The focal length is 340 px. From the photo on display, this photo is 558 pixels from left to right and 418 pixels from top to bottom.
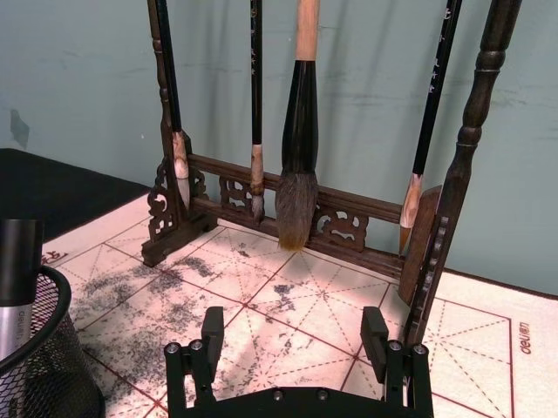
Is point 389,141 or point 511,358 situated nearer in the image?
point 511,358

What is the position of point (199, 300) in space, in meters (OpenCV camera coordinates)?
(-0.069, 0.081, 0.306)

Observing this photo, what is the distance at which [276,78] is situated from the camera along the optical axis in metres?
0.371

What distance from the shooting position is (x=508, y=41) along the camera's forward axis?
173 mm

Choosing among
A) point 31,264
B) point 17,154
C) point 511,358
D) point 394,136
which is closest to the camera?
point 31,264

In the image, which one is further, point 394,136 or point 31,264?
point 394,136

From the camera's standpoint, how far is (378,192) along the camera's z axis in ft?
1.196

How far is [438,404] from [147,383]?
194 millimetres

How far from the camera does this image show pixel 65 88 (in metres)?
0.547

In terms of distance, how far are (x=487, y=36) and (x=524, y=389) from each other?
0.225m

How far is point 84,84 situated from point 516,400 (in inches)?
24.78

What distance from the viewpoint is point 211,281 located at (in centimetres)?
32.8

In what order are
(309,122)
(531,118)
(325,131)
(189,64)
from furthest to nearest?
(189,64) > (325,131) > (531,118) > (309,122)

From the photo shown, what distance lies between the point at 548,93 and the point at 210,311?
0.984 ft

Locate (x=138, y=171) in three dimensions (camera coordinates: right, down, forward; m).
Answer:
(-0.220, -0.059, 0.542)

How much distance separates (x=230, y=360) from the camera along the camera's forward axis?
25.0cm

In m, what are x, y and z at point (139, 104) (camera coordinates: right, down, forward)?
(-0.196, -0.149, 0.486)

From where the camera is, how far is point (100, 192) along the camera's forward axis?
0.508 m

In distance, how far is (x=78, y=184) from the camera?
0.532 metres

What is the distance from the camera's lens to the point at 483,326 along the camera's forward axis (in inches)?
10.92

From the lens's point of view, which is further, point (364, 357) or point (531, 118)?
point (531, 118)

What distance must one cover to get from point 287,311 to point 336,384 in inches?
2.96

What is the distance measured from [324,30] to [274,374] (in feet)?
0.998
